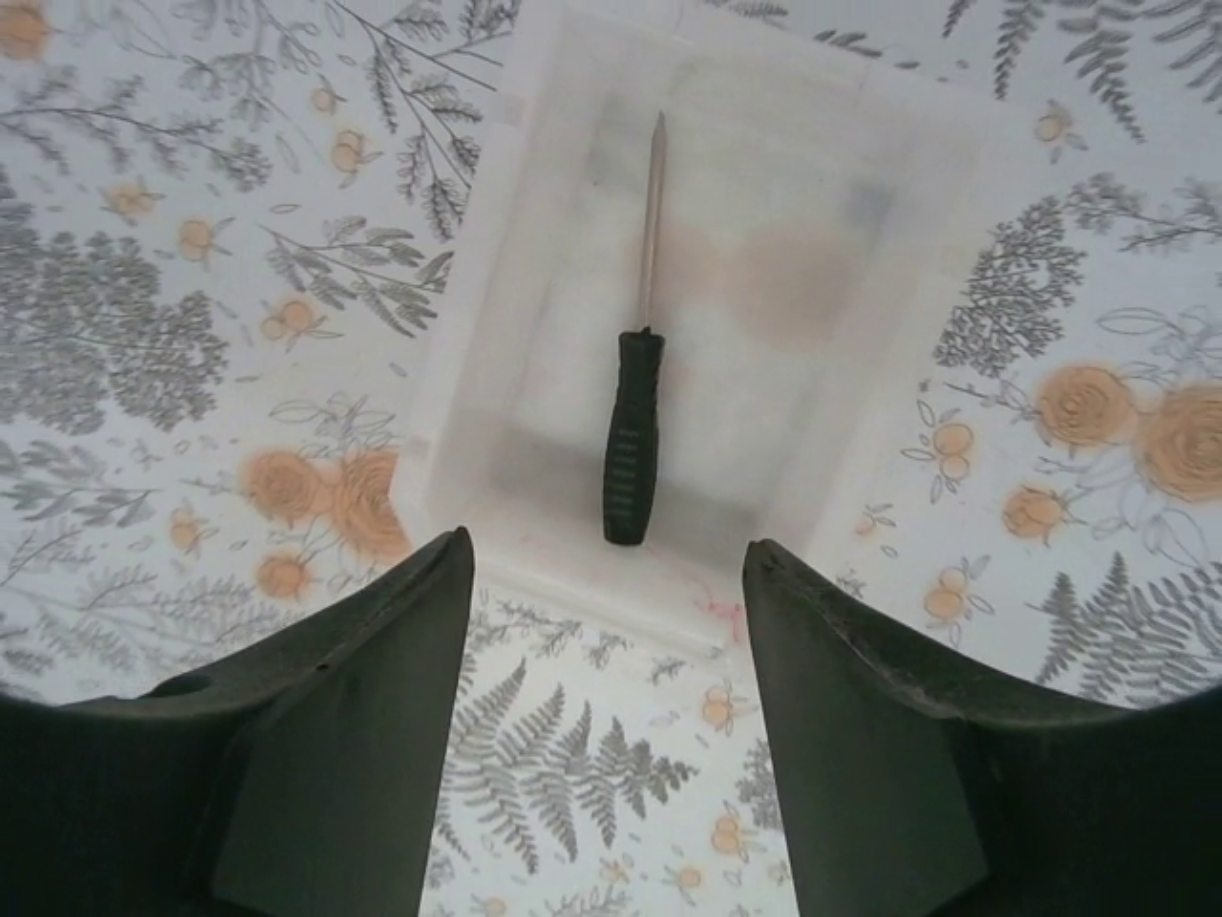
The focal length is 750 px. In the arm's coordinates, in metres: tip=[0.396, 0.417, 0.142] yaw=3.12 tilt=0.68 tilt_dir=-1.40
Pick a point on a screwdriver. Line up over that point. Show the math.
Screwdriver: at (636, 432)
Where the gripper would land: (661, 444)
Gap right in the picture: about -0.008 m
Gap up in the picture: about 0.005 m
Picture right, in the arm's axes = (cos(yaw), sin(yaw)) = (cos(3.12), sin(3.12)) = (-1.000, 0.022)
Picture up, in the arm's axes = (-sin(yaw), cos(yaw)) = (-0.022, -1.000)
Move = gap right * picture right + gap up * picture up = -0.008 * (-1.000, 0.022) + 0.005 * (-0.022, -1.000) = (0.008, -0.005) m
New position = tip + move = (0.396, 0.417) + (0.008, -0.005) = (0.404, 0.412) m
Length of the move = sqrt(0.008^2 + (-0.005)^2) = 0.009 m
Lined up before moving (within 0.02 m)? 0.009 < 0.02, so yes
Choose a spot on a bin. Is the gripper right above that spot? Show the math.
Bin: at (499, 285)
Where the gripper would land: (661, 444)
Gap right in the picture: about -0.059 m
Gap up in the picture: about 0.054 m
Picture right, in the arm's axes = (cos(yaw), sin(yaw)) = (cos(3.12), sin(3.12)) = (-1.000, 0.022)
Picture up, in the arm's axes = (-sin(yaw), cos(yaw)) = (-0.022, -1.000)
Move = gap right * picture right + gap up * picture up = -0.059 * (-1.000, 0.022) + 0.054 * (-0.022, -1.000) = (0.058, -0.055) m
New position = tip + move = (0.396, 0.417) + (0.058, -0.055) = (0.454, 0.362) m
Length of the move = sqrt(0.058^2 + (-0.055)^2) = 0.080 m
Lined up (within 0.02 m)? 0.080 >= 0.02, so no
